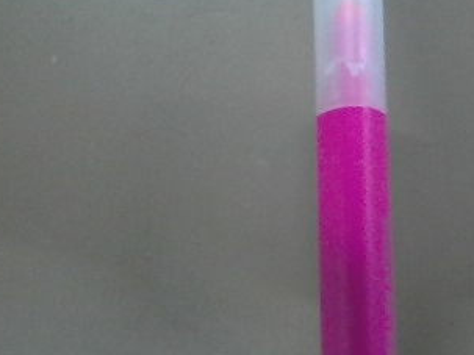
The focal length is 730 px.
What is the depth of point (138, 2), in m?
0.20
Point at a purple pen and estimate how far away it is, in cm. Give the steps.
Position in the image: (354, 155)
Endpoints: (320, 270), (391, 268)
Span in the image = √((391 - 320)² + (270 - 268)²) = 71 px
True span ≈ 1.5 cm
Depth = focal length · true span / span in the image = 730 · 1.5 / 71 = 15.4 cm
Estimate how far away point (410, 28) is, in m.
0.21
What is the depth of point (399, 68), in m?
0.20
